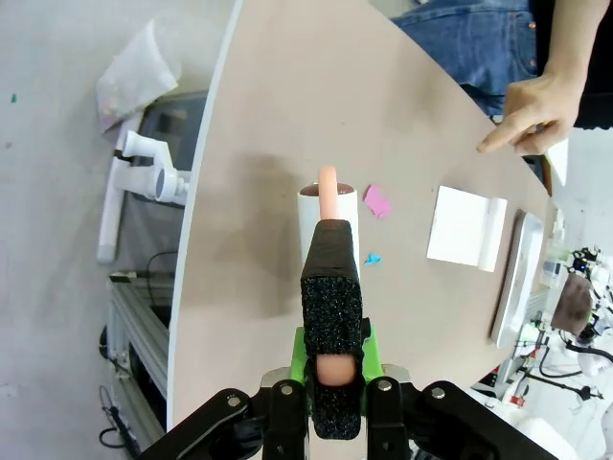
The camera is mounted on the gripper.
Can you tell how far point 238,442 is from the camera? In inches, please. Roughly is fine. Maybe 4 in.
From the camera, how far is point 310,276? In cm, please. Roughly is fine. It's about 11 cm away.
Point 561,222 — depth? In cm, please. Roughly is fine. Roughly 215 cm.
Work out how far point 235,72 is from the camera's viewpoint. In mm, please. About 239 mm from the camera.
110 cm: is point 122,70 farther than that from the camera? no
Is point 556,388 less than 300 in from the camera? yes
